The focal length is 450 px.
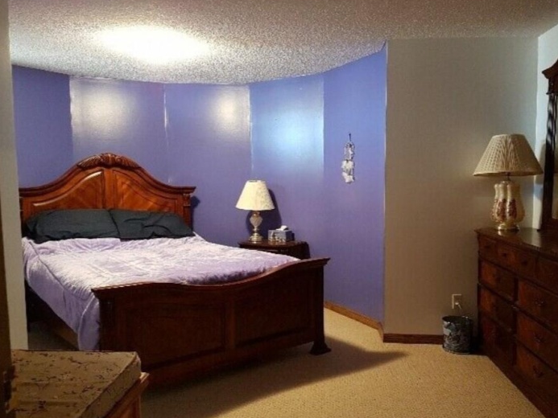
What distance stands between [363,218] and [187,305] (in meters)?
1.84

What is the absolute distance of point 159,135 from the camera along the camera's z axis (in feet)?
15.8

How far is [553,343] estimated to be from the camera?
2098 mm

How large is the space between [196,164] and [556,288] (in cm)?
370

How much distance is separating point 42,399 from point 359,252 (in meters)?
3.02

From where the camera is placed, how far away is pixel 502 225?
2987mm

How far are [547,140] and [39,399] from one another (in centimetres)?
312

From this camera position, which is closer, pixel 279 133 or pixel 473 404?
pixel 473 404

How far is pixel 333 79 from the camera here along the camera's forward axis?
4.20 meters

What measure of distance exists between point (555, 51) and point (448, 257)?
1.57 metres

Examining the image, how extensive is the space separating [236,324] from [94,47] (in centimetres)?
238

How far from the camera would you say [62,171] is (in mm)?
4357

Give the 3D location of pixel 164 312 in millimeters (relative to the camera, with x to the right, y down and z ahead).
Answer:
(-626, 568, 2495)

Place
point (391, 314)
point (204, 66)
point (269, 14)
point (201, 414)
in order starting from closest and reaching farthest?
point (201, 414), point (269, 14), point (391, 314), point (204, 66)

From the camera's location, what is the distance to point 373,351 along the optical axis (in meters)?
3.19

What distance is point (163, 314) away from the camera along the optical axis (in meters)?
2.49

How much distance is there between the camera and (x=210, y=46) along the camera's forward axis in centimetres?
349

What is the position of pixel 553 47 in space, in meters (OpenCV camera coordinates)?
(1.85, -1.09, 2.94)

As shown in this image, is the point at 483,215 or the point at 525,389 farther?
the point at 483,215

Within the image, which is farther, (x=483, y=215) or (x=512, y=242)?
(x=483, y=215)

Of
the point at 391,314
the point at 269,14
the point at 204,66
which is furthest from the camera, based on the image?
the point at 204,66

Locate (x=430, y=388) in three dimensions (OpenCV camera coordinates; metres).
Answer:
(0.89, 1.06, 2.59)

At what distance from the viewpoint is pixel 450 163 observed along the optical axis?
3.24 meters
